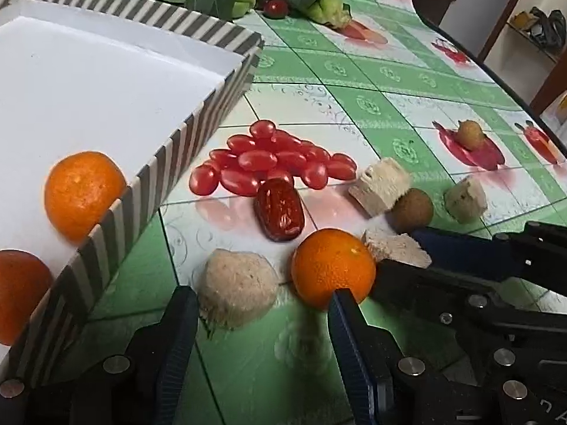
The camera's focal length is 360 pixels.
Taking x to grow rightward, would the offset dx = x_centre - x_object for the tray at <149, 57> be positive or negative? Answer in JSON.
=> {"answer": "positive"}
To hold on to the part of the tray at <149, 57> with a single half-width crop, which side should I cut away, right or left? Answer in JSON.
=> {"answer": "right"}
